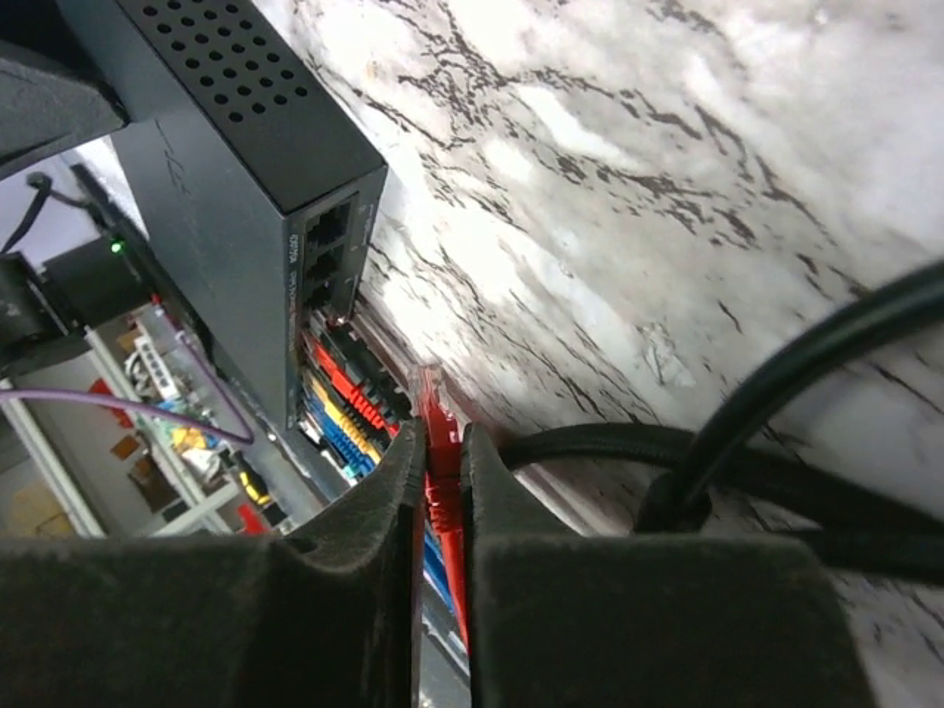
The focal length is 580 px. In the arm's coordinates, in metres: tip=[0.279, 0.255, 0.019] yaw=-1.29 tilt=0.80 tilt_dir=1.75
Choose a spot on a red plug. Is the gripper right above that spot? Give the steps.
Red plug: at (444, 446)
Going straight down, the gripper lands at: (477, 415)
Offset right in the image ≈ 0.004 m
Offset up in the image ≈ 0.005 m, ignoring height (the point only appears below the landing spot because of the viewpoint)
Image right, in the arm's axes = (cos(yaw), sin(yaw)) = (cos(-1.29), sin(-1.29)) = (0.277, -0.961)
Image up, in the arm's axes = (-sin(yaw), cos(yaw)) = (0.961, 0.277)
Move = offset right · image right + offset up · image up = 0.004 · (0.277, -0.961) + 0.005 · (0.961, 0.277) = (0.006, -0.002) m
Target = tip + move = (0.279, 0.255) + (0.006, -0.002) = (0.285, 0.253) m
Length of the move = √(0.006² + (-0.002)²) = 0.006 m
Lined up (within 0.02 m)? 0.006 < 0.02, so yes
